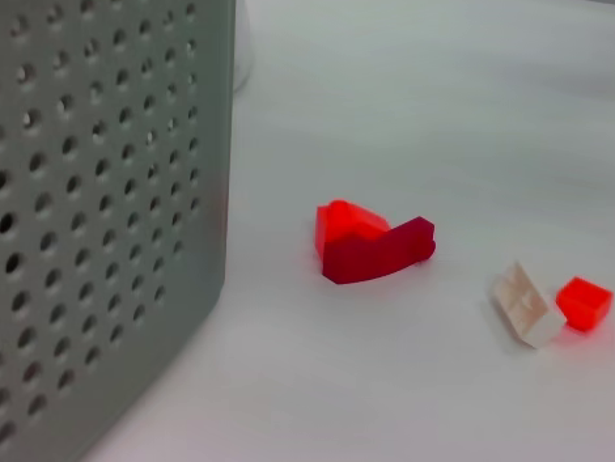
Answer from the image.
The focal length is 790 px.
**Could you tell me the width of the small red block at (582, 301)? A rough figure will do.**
Somewhere near 2cm.

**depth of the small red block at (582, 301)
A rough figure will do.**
It's 29cm away.

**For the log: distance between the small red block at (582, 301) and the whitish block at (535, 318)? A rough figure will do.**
About 2cm, straight-line.

